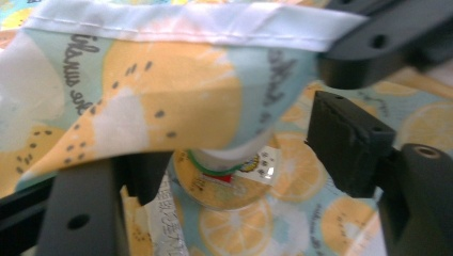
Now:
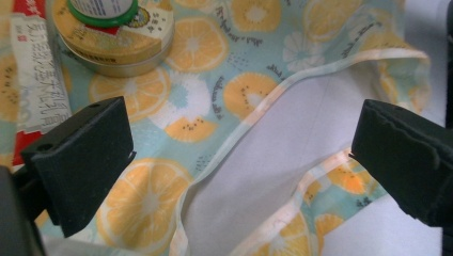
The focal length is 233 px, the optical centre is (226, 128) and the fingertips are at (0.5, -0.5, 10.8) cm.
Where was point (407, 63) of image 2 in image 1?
out of view
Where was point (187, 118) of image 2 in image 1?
[288, 255]
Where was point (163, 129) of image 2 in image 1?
out of view
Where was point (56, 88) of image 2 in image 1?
[180, 241]
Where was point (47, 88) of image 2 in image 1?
[174, 242]
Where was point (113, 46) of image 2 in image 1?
[229, 197]
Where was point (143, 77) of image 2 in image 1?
[246, 208]
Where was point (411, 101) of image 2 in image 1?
out of view
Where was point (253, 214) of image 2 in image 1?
out of view
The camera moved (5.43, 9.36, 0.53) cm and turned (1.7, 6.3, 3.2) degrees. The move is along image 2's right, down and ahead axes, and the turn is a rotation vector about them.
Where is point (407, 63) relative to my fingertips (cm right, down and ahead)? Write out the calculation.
In image 1: out of view, so can't triangulate
Estimated depth ≈ 15.4 cm
Right of the camera = (x − centre x) × depth ÷ focal length = (407 − 226) × 15.4 ÷ 233 = 12.0 cm
Down from the camera = (y − centre y) × depth ÷ focal length = (63 − 128) × 15.4 ÷ 233 = -4.3 cm
From the fingertips = (right, down, depth) − fingertips = (12.0, -4.3, 15.4) − (0.5, -0.5, 10.8) = (11.5, -3.8, 4.6) cm
Would closing now pinch that exact spot? no
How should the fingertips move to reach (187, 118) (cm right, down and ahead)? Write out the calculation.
In image 1: (288, 255)
Lens distortion: small
With the camera's turn undone = (288, 255) rotated by (-1.7, -6.3, -3.2) degrees = (269, 258)
Parallax in y = 258 − 118 = 140 px
Pixels from centre = 258 − 128 = 130 px
Depth = (focal length × move down − pixels from centre × move ahead) ÷ parallax = (233 × 9.36 − 130 × 0.53) ÷ 140 = (2180.88 − 68.9) ÷ 140 = 2111.98 ÷ 140 = 15.1 cm
Right of the camera = (x − centre x) × depth ÷ focal length = (187 − 226) × 15.1 ÷ 233 = -2.5 cm
Down from the camera = (y − centre y) × depth ÷ focal length = (118 − 128) × 15.1 ÷ 233 = -0.6 cm
From the fingertips = (right, down, depth) − fingertips = (-2.5, -0.6, 15.1) − (0.5, -0.5, 10.8) = (-3.0, -0.1, 4.3) cm
Would closing now pinch that exact spot? no
